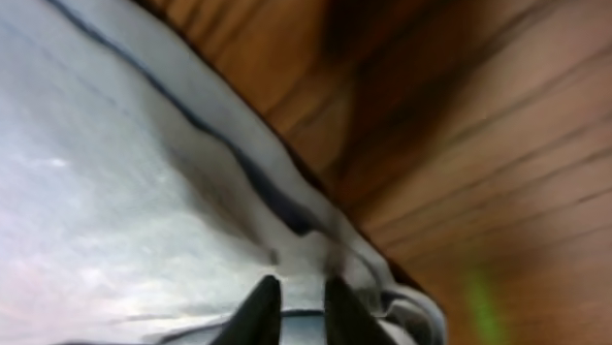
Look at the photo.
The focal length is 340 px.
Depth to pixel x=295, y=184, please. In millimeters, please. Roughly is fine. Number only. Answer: 70
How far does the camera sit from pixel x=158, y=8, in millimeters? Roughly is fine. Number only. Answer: 46
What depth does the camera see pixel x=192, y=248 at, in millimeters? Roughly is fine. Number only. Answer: 96
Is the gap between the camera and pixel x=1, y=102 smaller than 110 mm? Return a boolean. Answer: true
